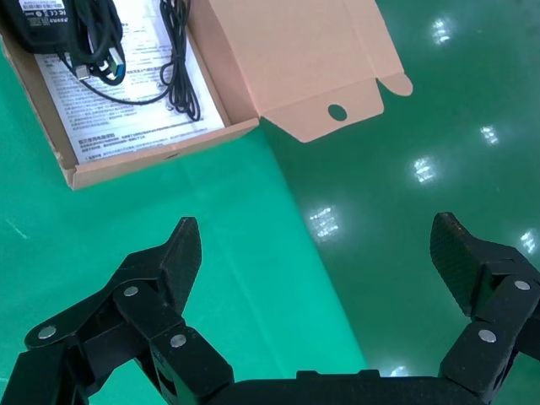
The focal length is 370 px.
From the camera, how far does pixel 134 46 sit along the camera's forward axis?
0.377 metres

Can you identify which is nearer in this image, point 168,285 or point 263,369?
point 168,285

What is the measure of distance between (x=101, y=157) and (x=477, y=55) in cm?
73.6

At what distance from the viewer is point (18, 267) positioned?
0.978 ft

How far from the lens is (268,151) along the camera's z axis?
1.426 ft

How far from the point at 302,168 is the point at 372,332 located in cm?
22.6

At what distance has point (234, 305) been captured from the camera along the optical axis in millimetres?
376

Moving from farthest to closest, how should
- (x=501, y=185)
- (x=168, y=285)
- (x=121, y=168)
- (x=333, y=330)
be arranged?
(x=501, y=185) → (x=333, y=330) → (x=121, y=168) → (x=168, y=285)

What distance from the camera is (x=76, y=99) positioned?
341 millimetres

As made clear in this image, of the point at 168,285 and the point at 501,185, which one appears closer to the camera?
the point at 168,285

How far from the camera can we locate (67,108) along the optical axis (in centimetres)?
33.6

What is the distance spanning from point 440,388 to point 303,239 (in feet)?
1.205

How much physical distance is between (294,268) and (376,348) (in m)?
0.156

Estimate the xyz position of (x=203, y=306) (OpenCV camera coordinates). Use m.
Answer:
(-0.064, 0.101, 0.360)

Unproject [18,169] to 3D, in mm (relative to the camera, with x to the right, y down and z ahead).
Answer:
(-206, -27, 312)

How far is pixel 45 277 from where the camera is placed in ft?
1.001

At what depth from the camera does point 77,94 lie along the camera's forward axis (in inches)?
13.47

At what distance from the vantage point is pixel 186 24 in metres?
0.402

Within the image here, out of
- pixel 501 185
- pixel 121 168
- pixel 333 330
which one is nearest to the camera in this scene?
pixel 121 168

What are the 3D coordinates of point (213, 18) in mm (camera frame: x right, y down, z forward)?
(-56, -182, 368)

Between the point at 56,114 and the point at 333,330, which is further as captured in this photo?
the point at 333,330

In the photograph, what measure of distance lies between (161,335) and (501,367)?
7.4 cm

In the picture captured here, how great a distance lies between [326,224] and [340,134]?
13.0 cm
